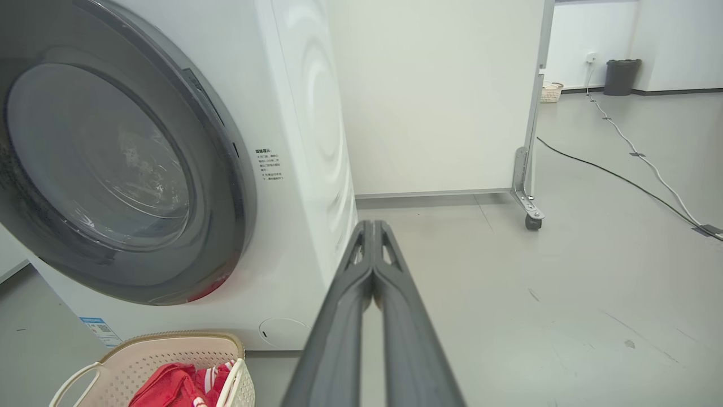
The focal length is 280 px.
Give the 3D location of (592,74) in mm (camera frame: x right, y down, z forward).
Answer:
(2017, -1076, 2294)

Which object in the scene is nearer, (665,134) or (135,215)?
(135,215)

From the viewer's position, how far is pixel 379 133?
85.9 cm

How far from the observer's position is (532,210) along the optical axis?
31.90 inches

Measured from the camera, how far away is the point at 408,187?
953 millimetres

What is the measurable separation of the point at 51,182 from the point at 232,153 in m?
0.344

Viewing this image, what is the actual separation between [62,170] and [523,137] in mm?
1038

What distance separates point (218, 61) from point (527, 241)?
2.737 feet

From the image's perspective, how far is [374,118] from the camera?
2.739 ft

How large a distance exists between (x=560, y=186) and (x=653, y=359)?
2.280 feet

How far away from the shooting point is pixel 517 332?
1.782 ft

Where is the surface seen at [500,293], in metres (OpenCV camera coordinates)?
(0.330, 0.212, 0.633)

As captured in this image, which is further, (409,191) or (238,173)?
(409,191)

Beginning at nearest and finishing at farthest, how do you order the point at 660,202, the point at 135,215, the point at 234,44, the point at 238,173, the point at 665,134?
1. the point at 234,44
2. the point at 238,173
3. the point at 135,215
4. the point at 660,202
5. the point at 665,134

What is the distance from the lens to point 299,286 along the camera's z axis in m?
0.441

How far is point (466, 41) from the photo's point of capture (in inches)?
27.55

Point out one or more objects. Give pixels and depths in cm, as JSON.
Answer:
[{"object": "dark bin", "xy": [621, 77], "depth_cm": 208.3}, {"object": "white wheeled partition", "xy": [428, 95], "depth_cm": 78.2}, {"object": "basket", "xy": [135, 350], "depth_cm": 47.7}, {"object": "machine", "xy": [294, 141], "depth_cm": 33.7}]

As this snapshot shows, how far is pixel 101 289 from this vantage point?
43.4cm
